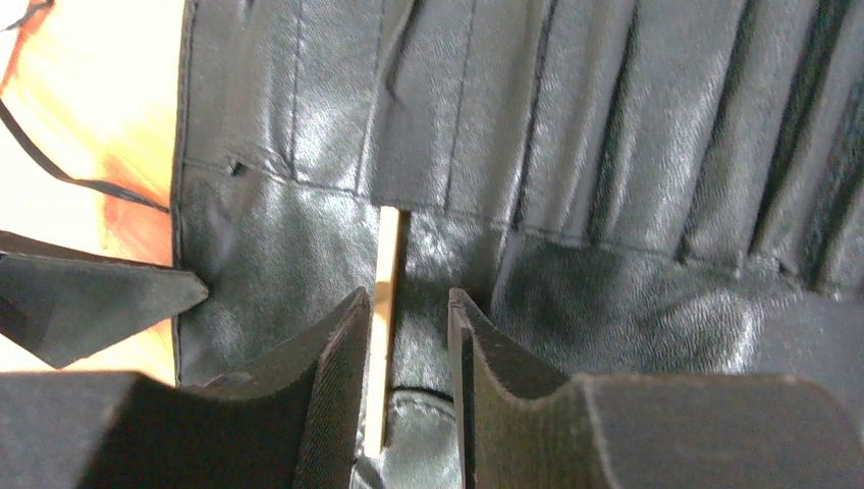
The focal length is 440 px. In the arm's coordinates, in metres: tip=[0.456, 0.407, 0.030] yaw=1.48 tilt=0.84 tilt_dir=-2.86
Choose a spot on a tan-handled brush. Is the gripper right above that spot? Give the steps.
Tan-handled brush: at (385, 306)
Where the gripper would land: (416, 296)
Offset right in the image ≈ -0.010 m
Offset up in the image ≈ -0.003 m
Image right, in the arm's axes = (cos(yaw), sin(yaw)) = (cos(1.48), sin(1.48)) = (0.091, 0.996)
Image up, in the arm's axes = (-sin(yaw), cos(yaw)) = (-0.996, 0.091)
Move = offset right × image right + offset up × image up = -0.010 × (0.091, 0.996) + (-0.003) × (-0.996, 0.091) = (0.002, -0.010) m
Goal = tip + move = (0.456, 0.407) + (0.002, -0.010) = (0.458, 0.397) m
Distance to move = √(0.002² + (-0.010)²) = 0.010 m
Lined up (within 0.02 m)? 0.010 < 0.02, so yes
